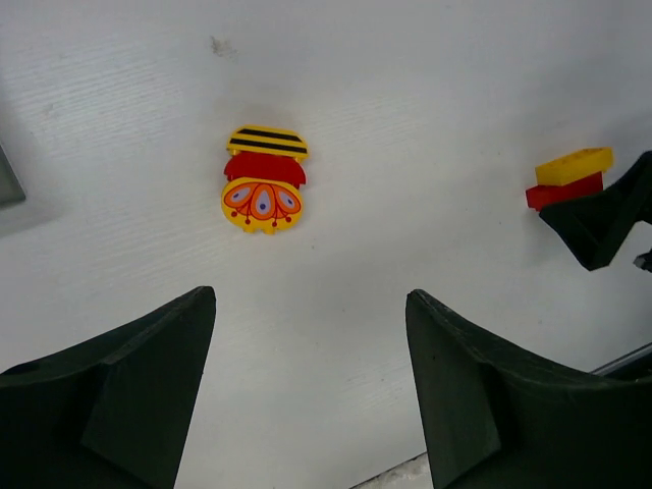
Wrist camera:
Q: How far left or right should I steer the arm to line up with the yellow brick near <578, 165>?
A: Right: 248 millimetres.
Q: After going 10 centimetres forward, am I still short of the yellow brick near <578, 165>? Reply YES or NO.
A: YES.
